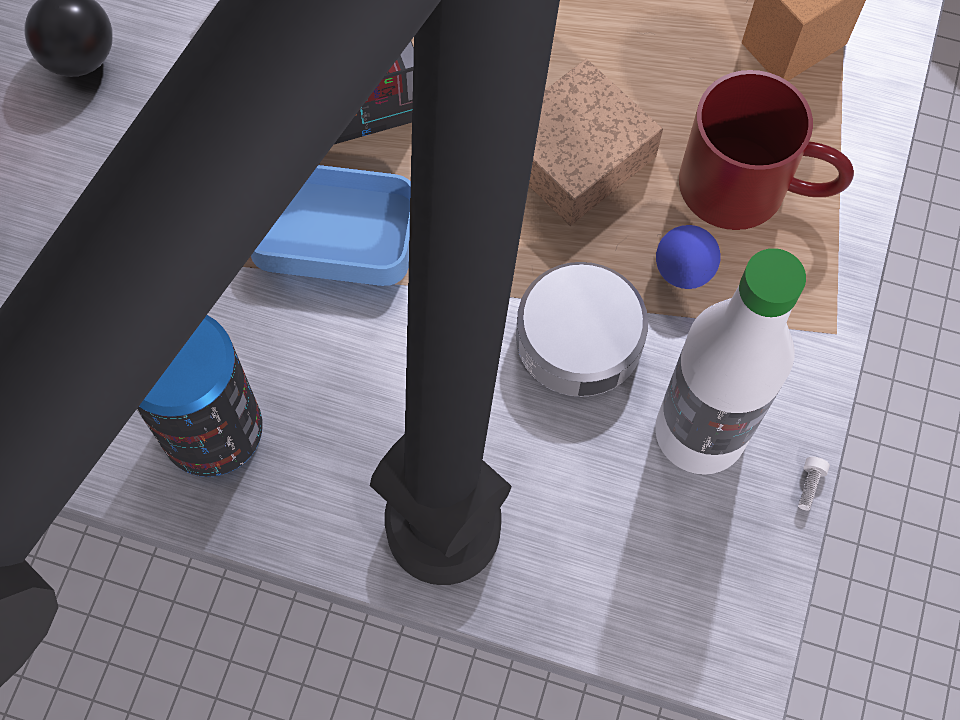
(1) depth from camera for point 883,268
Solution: I'd estimate 92.4 cm.
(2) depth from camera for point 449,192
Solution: I'd estimate 45.1 cm.
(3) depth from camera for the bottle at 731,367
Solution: I'd estimate 72.3 cm.
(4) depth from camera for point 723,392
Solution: I'd estimate 73.9 cm.
